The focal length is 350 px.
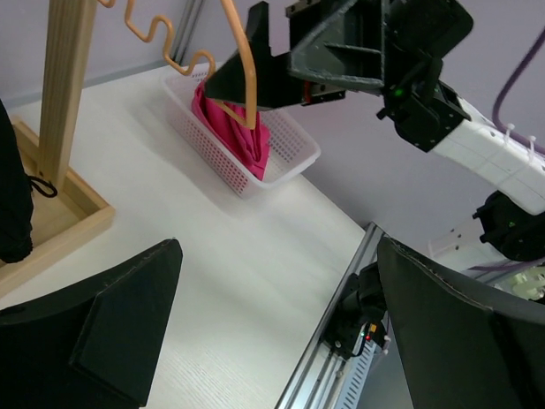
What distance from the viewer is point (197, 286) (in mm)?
610

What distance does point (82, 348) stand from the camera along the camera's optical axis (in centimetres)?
7.9

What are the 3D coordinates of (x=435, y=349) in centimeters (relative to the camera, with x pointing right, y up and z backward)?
(4.5, -4.0, -9.4)

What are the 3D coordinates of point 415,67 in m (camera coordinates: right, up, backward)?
(0.141, 0.135, -0.335)

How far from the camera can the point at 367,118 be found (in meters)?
0.819

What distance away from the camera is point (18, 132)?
1.851 ft

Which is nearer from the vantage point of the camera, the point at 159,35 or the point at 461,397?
the point at 461,397

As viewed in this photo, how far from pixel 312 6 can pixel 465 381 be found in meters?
0.316

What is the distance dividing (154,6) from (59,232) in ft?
1.837

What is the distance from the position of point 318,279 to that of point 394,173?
1.091 ft

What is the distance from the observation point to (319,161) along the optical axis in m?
0.944

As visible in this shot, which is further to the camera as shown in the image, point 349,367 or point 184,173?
point 184,173

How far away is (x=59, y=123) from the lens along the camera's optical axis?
45.8cm

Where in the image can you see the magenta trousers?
(240, 132)

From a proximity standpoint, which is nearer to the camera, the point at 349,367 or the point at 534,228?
the point at 534,228

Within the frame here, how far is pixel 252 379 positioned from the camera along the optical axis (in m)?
0.562

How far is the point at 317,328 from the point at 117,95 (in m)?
0.667

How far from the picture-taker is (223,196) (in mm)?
759
